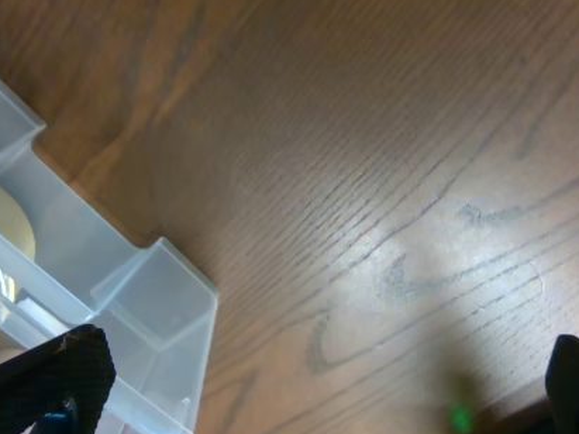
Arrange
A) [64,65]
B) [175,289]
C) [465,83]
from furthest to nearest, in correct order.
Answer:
1. [175,289]
2. [64,65]
3. [465,83]

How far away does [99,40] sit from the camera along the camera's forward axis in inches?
10.71

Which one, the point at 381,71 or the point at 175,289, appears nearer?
the point at 381,71

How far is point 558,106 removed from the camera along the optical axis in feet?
0.854

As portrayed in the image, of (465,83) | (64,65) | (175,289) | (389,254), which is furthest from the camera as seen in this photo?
(175,289)

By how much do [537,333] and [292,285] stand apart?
0.629 feet

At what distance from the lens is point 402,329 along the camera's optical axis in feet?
1.147

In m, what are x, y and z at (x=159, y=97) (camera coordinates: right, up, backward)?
(-0.079, 0.073, -0.285)

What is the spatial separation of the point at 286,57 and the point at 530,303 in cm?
24.8

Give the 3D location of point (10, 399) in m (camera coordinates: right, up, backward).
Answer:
(-0.041, -0.027, -0.072)

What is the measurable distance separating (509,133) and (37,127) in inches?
11.69

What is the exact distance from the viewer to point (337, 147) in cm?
28.7

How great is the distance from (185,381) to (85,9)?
0.223m

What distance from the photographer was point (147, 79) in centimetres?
28.0

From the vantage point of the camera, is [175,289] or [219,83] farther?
[175,289]

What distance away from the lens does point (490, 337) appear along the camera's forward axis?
1.132 ft

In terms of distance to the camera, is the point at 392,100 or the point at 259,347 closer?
the point at 392,100

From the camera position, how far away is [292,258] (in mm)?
330

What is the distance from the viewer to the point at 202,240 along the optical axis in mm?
330

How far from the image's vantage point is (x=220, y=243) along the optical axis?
329mm

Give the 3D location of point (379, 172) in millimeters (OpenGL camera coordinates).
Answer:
(59, 29, -292)

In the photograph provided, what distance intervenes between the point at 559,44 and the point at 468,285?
0.558 feet

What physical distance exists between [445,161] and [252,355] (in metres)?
0.216
